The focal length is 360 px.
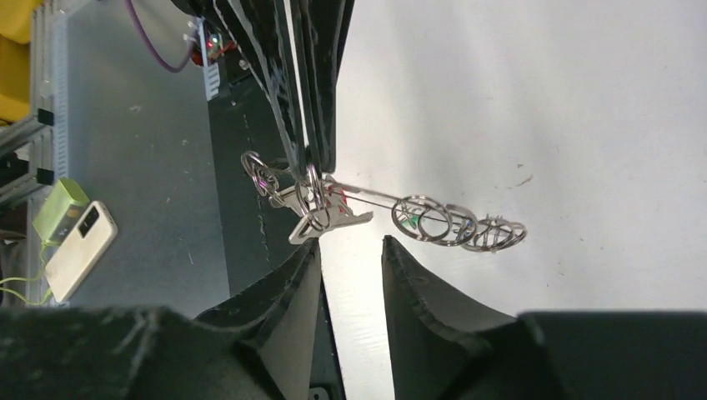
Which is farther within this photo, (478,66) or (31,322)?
(478,66)

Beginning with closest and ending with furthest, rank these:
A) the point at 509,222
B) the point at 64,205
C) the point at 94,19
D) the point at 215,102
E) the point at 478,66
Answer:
the point at 509,222
the point at 478,66
the point at 215,102
the point at 64,205
the point at 94,19

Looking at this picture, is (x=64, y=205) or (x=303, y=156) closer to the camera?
(x=303, y=156)

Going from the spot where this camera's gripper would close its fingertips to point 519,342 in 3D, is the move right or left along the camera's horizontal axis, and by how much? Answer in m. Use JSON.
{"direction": "right", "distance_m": 0.017}

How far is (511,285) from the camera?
0.333 metres

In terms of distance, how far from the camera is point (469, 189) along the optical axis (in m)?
0.362

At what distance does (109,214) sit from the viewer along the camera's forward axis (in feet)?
1.880

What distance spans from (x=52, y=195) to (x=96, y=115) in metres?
0.156

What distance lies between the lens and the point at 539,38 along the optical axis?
0.361 metres

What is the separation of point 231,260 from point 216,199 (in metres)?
0.089

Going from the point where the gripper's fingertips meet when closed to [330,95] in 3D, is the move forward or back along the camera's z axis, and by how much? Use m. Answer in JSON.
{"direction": "back", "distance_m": 0.043}

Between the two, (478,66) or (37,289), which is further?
(37,289)

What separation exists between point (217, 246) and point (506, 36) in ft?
1.396

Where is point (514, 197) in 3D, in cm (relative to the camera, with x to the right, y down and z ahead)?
(15.5, -0.6, 34.5)

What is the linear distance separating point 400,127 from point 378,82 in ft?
0.216

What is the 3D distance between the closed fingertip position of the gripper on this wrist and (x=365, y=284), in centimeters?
25.1

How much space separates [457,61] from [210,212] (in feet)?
1.201

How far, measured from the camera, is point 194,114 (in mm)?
536

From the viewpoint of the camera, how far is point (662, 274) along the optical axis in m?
0.291

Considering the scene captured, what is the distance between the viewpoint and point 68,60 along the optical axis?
70.3 cm

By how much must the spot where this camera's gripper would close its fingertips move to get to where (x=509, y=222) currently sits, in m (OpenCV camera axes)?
(0.149, 0.000, 0.191)

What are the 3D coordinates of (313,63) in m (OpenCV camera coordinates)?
(-0.011, -0.039, 0.100)

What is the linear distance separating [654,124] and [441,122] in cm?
18.5

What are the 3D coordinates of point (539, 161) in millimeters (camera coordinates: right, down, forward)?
(177, -40, 342)

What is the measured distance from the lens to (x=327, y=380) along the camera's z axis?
38.7cm

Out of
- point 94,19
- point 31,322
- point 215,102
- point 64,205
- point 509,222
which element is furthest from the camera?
point 94,19

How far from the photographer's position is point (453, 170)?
1.223 ft
